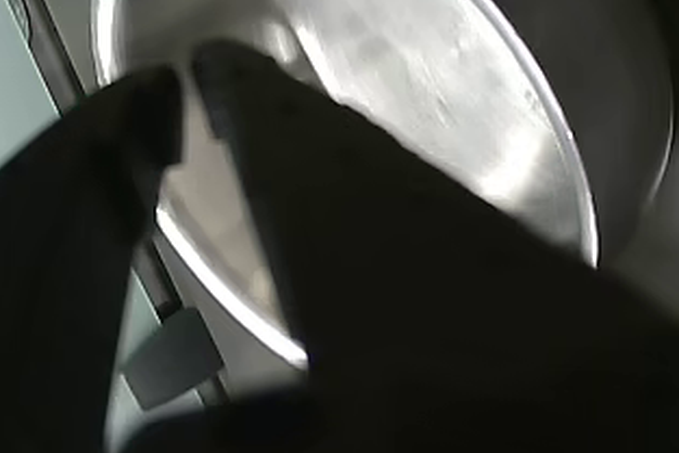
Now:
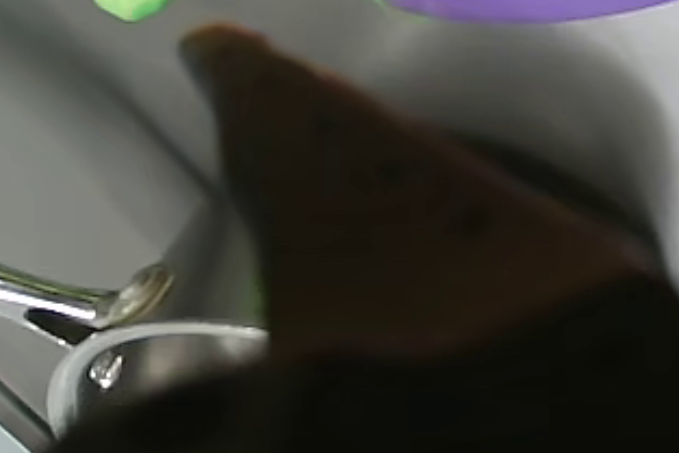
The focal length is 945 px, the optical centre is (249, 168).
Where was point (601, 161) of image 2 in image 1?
out of view
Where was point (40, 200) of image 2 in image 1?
out of view
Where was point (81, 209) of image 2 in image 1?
out of view
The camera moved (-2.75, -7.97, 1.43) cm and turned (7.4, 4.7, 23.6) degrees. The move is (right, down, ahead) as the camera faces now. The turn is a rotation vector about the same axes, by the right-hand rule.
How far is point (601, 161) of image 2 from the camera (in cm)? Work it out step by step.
In image 1: out of view, so can't triangulate
Depth by eye ≈ 28.1 cm
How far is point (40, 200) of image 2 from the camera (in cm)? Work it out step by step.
In image 1: out of view, so can't triangulate
Depth by eye ≈ 41.6 cm
